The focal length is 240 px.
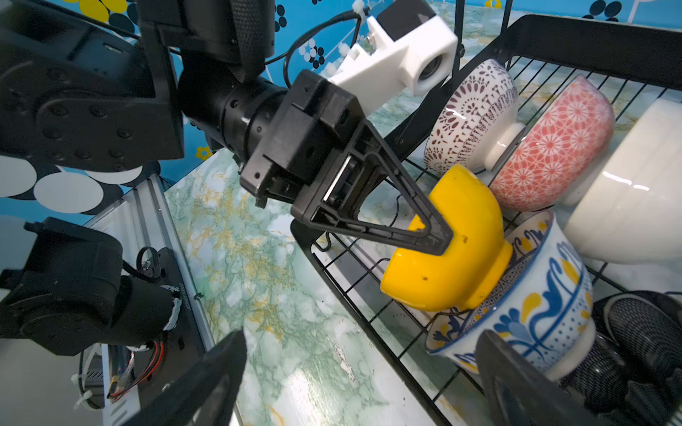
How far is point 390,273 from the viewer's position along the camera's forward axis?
0.153 metres

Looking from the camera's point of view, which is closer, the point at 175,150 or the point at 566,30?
the point at 175,150

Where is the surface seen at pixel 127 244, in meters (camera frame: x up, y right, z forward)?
(-0.054, -0.365, 0.382)

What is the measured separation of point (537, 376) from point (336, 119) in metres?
0.115

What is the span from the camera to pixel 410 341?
222mm

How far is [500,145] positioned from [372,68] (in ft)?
0.500

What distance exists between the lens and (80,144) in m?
0.137

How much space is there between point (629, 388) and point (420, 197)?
0.179 meters

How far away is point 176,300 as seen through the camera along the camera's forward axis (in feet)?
0.947

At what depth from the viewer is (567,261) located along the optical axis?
12.3 cm

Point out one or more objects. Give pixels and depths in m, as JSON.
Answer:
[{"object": "blue-yellow patterned bowl", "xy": [535, 306], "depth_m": 0.114}, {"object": "yellow bowl", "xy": [461, 258], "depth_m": 0.139}]

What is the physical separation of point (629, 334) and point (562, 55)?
1.067 ft

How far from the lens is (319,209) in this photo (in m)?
0.139

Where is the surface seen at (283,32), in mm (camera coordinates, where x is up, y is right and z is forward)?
(336, -146, 487)

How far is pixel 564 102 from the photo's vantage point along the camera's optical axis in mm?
169

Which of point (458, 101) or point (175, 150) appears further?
point (458, 101)

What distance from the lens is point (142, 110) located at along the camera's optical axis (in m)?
0.138

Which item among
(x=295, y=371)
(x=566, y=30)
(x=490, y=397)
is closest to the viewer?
(x=490, y=397)
